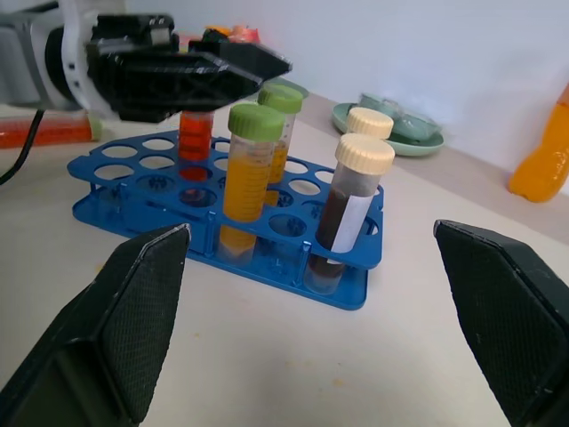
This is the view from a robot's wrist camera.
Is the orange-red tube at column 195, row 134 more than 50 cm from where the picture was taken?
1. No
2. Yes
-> 1.
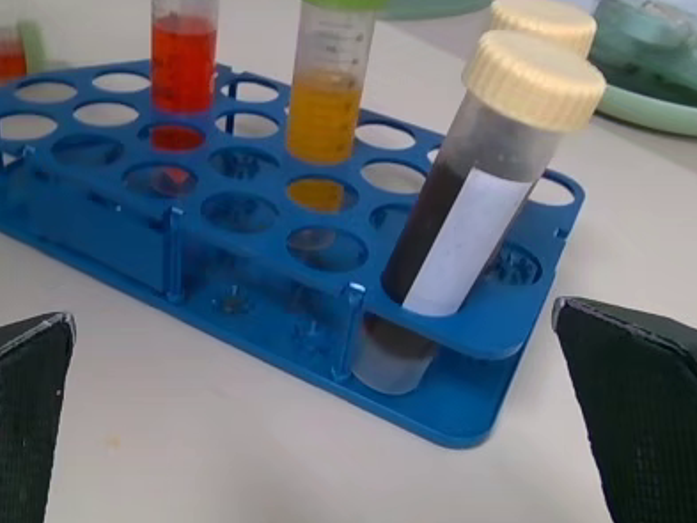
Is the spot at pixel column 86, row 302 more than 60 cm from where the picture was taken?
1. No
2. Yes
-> 1.
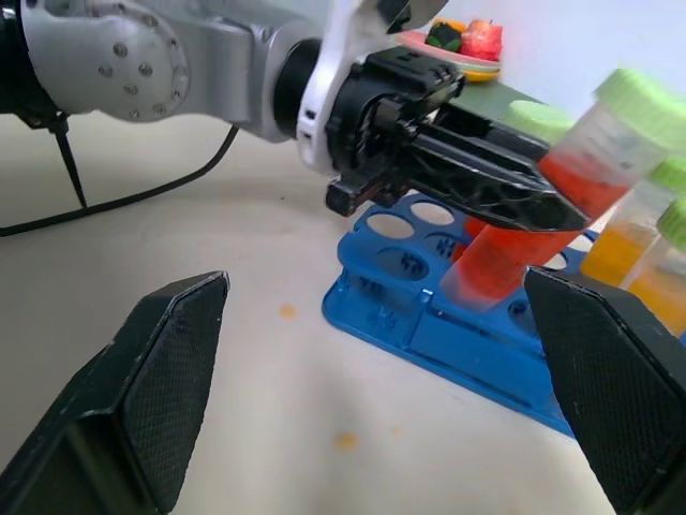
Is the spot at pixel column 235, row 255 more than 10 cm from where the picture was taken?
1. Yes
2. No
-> 1.
